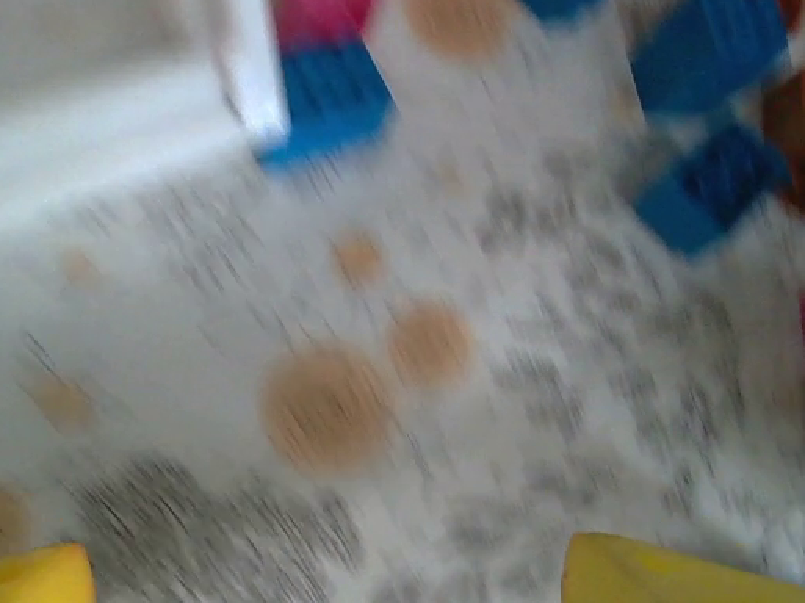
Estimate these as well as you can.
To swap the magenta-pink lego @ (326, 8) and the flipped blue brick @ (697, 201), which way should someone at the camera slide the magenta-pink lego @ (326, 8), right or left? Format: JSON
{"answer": "right"}
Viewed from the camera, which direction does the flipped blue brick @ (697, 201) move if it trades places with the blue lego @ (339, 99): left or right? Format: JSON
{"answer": "left"}
